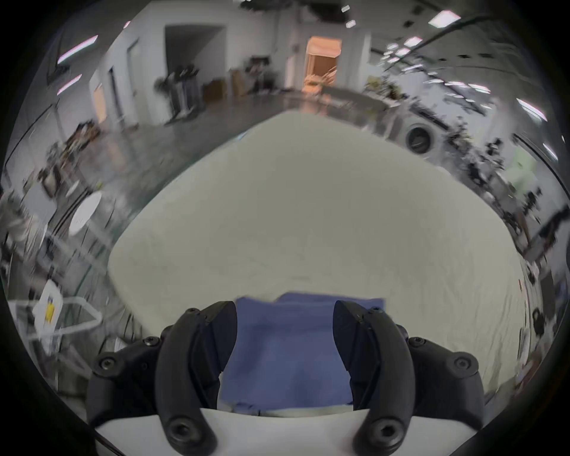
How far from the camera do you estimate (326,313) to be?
0.814 feet

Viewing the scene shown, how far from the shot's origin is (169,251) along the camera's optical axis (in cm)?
30.2

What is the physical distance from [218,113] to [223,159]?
137.64 inches

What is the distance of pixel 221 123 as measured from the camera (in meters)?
2.451

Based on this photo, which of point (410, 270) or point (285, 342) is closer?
point (285, 342)

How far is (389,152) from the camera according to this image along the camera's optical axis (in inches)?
29.04

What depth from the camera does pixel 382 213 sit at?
43.0cm

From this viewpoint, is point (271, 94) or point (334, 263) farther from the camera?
point (271, 94)

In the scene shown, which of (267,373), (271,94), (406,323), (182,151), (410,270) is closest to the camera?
(267,373)

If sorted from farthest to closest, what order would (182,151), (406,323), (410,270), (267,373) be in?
(182,151)
(410,270)
(406,323)
(267,373)

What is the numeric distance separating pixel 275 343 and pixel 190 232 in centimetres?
28.4

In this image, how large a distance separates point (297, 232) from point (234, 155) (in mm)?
387

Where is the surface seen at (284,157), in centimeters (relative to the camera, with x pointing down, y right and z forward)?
(-25.2, -0.4, 56.1)

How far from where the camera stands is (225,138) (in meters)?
2.038

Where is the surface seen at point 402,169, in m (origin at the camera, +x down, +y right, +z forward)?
(-0.275, 0.545, 0.631)

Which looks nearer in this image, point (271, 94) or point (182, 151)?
point (182, 151)

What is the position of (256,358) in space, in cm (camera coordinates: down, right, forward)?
(19.5, -4.3, 20.0)

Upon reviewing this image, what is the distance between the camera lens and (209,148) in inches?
73.36

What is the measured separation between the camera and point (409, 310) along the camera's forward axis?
0.267 m

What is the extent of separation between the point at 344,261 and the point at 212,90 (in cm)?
567.4

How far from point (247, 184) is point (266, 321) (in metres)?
0.349

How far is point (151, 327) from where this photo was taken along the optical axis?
0.676 feet

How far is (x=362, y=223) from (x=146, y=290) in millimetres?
514
